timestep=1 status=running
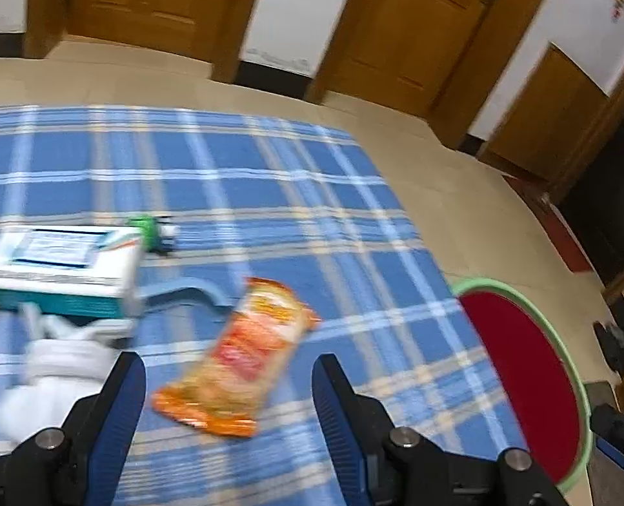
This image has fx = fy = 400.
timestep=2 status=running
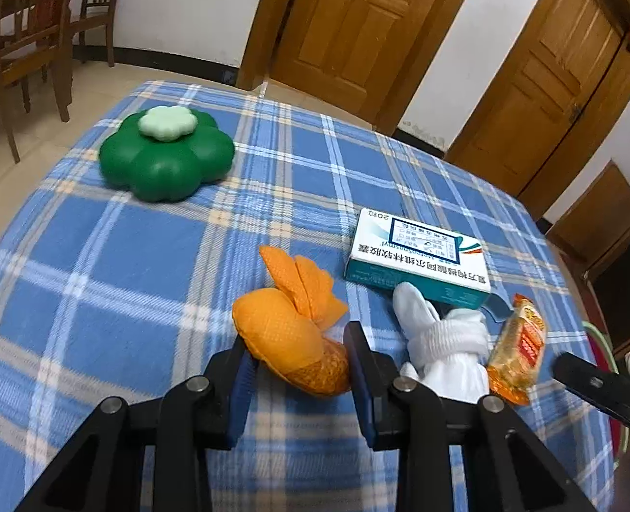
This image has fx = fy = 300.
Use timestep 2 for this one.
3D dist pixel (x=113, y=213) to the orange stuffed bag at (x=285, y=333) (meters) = 0.129
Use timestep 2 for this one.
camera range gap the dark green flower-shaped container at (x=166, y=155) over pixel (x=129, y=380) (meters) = 0.053
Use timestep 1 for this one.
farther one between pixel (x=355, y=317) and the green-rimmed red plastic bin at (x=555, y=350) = green-rimmed red plastic bin at (x=555, y=350)
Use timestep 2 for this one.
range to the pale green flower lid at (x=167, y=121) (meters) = 0.157
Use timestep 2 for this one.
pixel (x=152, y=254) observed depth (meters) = 0.141
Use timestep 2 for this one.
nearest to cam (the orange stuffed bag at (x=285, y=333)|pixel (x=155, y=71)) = orange stuffed bag at (x=285, y=333)
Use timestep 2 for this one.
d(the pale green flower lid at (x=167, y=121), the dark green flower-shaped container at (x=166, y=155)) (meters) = 0.024
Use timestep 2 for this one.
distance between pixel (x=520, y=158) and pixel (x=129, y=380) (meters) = 2.438
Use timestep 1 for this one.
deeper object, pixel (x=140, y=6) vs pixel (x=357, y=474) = pixel (x=140, y=6)
